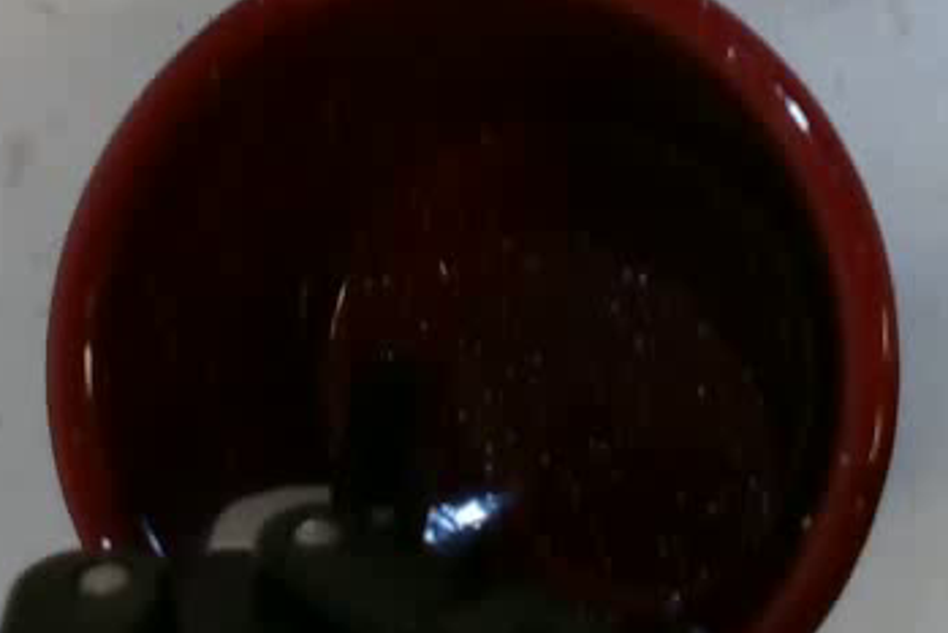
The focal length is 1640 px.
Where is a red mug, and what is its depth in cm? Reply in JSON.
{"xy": [490, 150], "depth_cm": 27.4}
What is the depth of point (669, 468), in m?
0.26
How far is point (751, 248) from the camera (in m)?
0.26
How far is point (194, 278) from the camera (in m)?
0.22
